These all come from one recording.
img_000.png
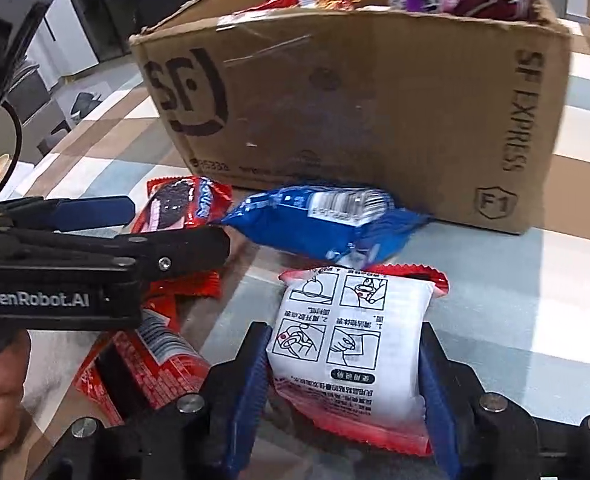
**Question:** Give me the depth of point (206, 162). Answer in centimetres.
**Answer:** I'd say 24.0 cm.

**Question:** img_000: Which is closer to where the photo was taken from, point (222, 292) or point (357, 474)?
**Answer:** Point (357, 474) is the nearer one.

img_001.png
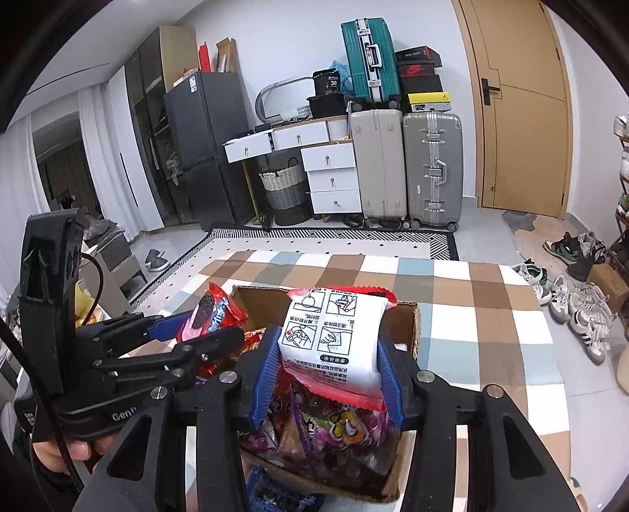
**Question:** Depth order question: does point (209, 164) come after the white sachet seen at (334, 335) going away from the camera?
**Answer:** Yes

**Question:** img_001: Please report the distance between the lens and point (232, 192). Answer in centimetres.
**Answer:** The camera is 223.6 cm from point (232, 192).

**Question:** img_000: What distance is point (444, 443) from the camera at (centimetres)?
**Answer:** It's roughly 6.9 cm from the lens.

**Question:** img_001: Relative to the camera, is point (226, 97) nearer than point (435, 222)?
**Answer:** No

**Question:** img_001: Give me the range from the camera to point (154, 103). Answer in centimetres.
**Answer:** About 204.9 cm from the camera.

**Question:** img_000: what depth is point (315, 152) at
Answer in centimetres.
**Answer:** Around 19.1 cm.

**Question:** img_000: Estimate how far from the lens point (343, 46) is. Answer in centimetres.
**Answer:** Around 13.5 cm.

